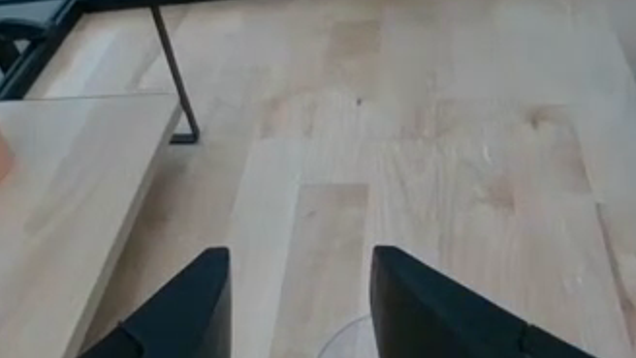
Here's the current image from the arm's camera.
* **pixel 51,229 observed depth:** 0.389 m
* **estimated depth of pixel 565,192:** 0.417 m
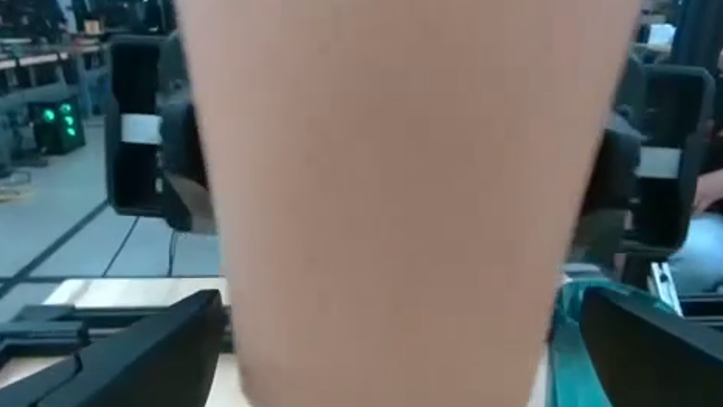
* **pixel 171,340 observed depth:** 0.082 m
* **estimated depth of pixel 503,404:** 0.080 m
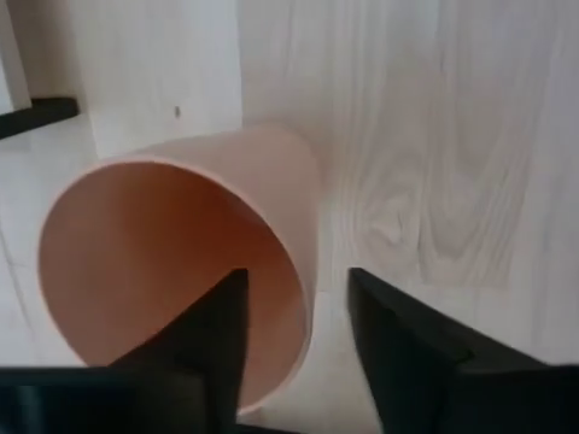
* **pixel 5,248 observed depth:** 0.258 m
* **estimated depth of pixel 386,139:** 0.197 m
